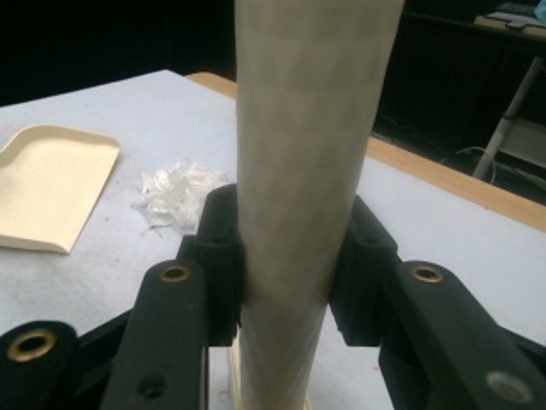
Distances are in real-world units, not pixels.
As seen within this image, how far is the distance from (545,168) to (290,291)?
177.2 cm

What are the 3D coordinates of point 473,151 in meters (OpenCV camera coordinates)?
(0.879, -0.237, 1.683)

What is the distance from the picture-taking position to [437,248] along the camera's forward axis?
14.37 inches

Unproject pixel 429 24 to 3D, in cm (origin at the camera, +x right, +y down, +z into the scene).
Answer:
(43.6, -50.6, 106.2)

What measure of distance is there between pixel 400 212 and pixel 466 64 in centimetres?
148.8

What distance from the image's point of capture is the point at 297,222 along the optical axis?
0.234ft

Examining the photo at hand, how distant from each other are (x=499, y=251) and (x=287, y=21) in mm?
390

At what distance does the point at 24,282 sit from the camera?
0.280 m

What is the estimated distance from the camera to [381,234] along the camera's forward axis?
0.266 feet

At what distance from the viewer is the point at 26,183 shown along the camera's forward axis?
1.181ft

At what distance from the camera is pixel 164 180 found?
1.330 ft

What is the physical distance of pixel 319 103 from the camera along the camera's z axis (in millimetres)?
58

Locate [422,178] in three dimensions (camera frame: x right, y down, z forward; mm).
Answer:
(196, -35, 503)

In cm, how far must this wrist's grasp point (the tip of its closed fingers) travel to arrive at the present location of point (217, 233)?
3.5

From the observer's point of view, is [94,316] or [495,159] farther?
[495,159]

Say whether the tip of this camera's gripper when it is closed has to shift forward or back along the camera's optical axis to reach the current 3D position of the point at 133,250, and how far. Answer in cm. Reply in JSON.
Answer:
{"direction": "forward", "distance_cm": 20.8}

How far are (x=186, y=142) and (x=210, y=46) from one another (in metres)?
1.296

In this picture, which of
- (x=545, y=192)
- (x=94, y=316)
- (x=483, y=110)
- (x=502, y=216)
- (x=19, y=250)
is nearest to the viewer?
(x=94, y=316)

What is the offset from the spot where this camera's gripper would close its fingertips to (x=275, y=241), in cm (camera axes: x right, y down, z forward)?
(-0.1, 0.1, -3.8)

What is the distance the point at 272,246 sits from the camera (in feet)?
0.248

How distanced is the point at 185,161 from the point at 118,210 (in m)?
0.113

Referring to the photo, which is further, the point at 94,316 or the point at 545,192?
the point at 545,192

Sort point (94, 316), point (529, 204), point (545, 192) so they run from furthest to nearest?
point (545, 192) → point (529, 204) → point (94, 316)

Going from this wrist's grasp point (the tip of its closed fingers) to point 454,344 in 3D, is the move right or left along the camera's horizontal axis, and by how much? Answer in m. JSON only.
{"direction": "right", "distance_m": 0.024}

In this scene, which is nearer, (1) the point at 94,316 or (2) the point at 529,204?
(1) the point at 94,316

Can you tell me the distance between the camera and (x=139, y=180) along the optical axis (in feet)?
1.335

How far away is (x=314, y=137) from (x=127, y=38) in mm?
1457
